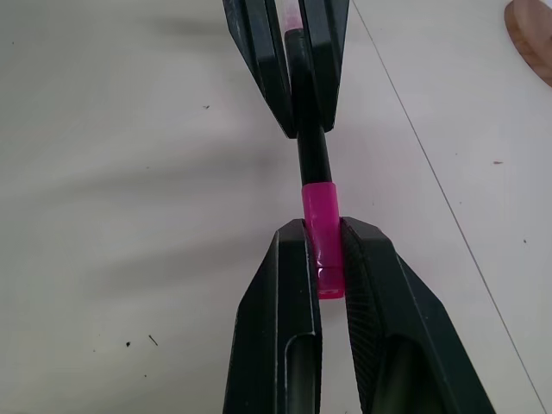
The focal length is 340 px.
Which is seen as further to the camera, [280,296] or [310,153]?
[310,153]

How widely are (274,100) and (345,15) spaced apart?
3.3 cm

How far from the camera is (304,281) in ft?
0.22

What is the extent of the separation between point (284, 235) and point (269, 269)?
0.046ft

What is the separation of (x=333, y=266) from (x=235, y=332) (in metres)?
0.04

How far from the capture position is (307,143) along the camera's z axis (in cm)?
11.2

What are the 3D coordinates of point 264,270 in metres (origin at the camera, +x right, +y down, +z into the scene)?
(-0.002, 0.014, 0.073)

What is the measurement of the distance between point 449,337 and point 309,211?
0.05 meters

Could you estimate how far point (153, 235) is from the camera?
0.514 ft

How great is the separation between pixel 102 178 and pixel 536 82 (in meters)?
0.42

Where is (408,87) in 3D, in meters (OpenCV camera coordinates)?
(0.104, -0.090, 0.257)

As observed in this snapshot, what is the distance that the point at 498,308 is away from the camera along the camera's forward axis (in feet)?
0.68

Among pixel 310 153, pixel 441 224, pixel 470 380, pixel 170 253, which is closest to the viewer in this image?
pixel 470 380

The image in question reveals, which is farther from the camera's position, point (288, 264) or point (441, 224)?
point (441, 224)

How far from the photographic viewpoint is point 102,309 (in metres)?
0.14

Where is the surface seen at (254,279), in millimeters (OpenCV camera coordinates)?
(-4, 15, 72)

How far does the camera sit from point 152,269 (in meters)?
0.15

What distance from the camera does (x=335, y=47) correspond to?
0.339ft

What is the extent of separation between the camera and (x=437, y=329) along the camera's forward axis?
0.199 ft

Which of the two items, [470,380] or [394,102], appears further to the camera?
[394,102]

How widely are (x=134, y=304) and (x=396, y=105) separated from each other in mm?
211

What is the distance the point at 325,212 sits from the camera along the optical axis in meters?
0.10

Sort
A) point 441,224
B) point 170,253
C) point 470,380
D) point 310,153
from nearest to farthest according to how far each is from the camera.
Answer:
1. point 470,380
2. point 310,153
3. point 170,253
4. point 441,224
